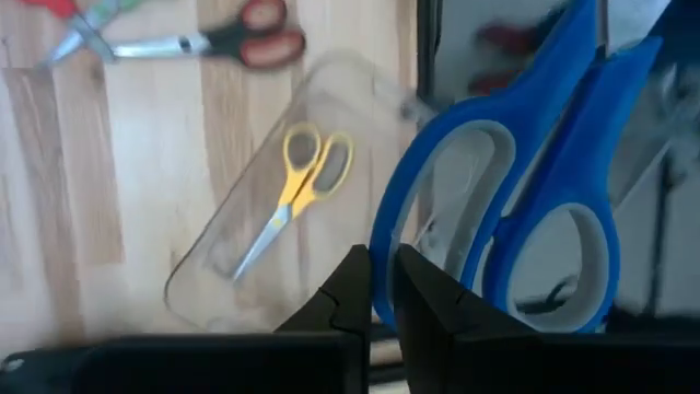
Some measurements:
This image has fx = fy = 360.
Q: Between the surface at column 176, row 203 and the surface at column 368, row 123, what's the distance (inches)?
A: I'd say 8.8 in.
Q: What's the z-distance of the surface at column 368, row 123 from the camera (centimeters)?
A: Depth: 40.5 cm.
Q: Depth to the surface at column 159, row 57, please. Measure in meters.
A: Around 0.350 m.
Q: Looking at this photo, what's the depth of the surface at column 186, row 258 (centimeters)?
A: Approximately 37.5 cm.
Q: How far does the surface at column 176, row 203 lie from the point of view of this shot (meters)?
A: About 0.368 m.
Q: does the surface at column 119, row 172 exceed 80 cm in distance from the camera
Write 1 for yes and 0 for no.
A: 0
